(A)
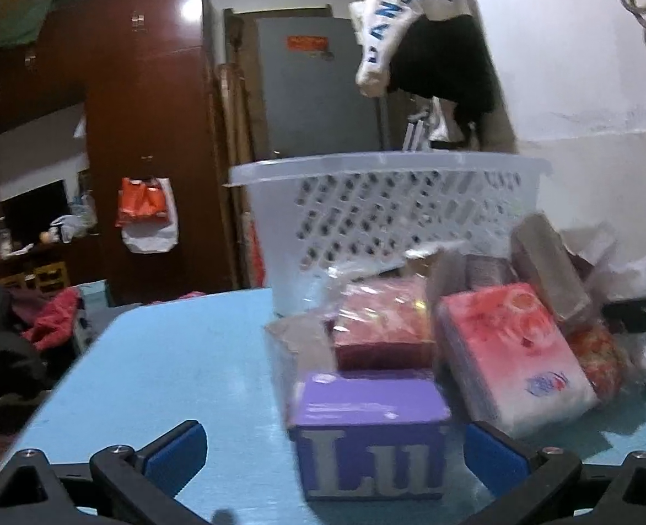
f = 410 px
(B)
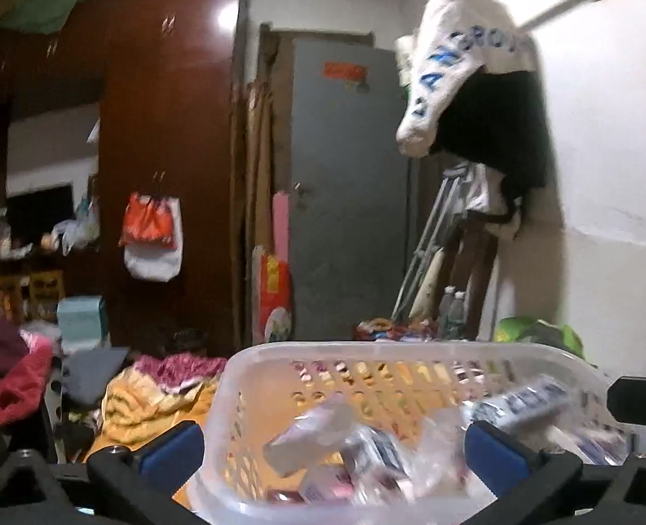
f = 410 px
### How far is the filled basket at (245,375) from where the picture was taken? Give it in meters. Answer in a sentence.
The filled basket at (245,375) sits about 0.27 meters away.

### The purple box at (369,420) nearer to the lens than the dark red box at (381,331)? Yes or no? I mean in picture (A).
yes

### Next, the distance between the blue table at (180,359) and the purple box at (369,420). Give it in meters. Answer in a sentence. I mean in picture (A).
They're about 0.20 meters apart.

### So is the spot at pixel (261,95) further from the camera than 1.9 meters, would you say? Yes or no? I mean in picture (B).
yes

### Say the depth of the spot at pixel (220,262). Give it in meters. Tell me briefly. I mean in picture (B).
About 2.21 meters.

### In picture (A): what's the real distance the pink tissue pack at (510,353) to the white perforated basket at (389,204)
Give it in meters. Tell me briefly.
Roughly 0.18 meters.

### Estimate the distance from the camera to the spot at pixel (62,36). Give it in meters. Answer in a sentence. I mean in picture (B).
That's 1.88 meters.

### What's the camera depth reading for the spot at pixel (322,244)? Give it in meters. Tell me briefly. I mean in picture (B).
About 2.59 meters from the camera.

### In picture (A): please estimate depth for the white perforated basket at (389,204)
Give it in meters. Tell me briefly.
Approximately 0.32 meters.

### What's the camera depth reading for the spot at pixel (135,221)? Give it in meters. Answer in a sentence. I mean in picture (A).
The camera is 2.21 meters from the spot at pixel (135,221).

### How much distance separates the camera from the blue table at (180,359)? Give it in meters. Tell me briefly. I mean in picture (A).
Maybe 0.28 meters.

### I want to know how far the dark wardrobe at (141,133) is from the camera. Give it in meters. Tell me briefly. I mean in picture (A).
Roughly 2.20 meters from the viewpoint.

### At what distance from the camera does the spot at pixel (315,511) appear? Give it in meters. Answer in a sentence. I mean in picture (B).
I'd estimate 0.13 meters.

